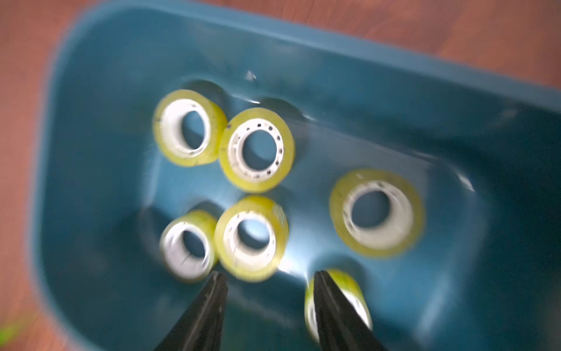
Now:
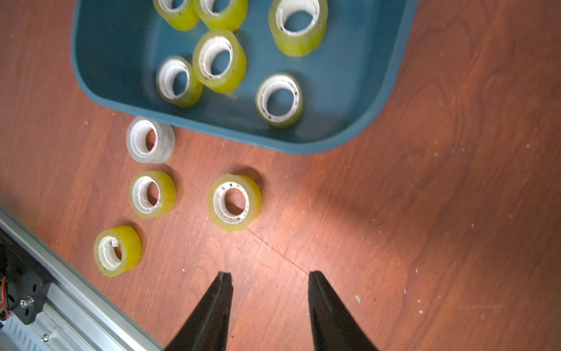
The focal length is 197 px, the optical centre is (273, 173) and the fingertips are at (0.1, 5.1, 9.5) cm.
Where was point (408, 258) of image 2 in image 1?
out of view
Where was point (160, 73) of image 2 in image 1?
[166, 234]
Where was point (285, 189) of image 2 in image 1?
out of view
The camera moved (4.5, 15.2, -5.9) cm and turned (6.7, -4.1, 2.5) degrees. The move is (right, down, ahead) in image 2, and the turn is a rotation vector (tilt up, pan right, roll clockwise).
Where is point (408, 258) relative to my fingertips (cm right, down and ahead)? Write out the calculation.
Same point in image 1: out of view, so can't triangulate
Estimated depth ≈ 15.8 cm
Right of the camera ≈ 10.9 cm
Down from the camera ≈ 6.3 cm
From the fingertips = (right, down, depth) − fingertips = (10.9, 6.3, 15.8) − (0.1, 5.1, 9.5) = (10.8, 1.2, 6.3) cm
Would the fingertips close on that exact spot? no
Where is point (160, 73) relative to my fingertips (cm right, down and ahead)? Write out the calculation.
Same point in image 1: (166, 234)
Lens distortion: small
Corrected for the turn = (166, 234) rotated by (-6.7, 4.1, -2.5) degrees = (183, 262)
Parallax in y = 262 − 73 = 189 px
Pixels from centre = 262 − 173 = 89 px
Depth = (focal length × move down − pixels from centre × move ahead) ÷ parallax = (197 × 15.2 − 89 × (-5.9)) ÷ 189 = (2994.4 − (-525.1)) ÷ 189 = 3519.5 ÷ 189 = 18.6 cm
Right of the camera ≈ -10.7 cm
Down from the camera ≈ -8.8 cm
From the fingertips = (right, down, depth) − fingertips = (-10.7, -8.8, 18.6) − (0.1, 5.1, 9.5) = (-10.8, -13.9, 9.1) cm
Would the fingertips close on that exact spot? no
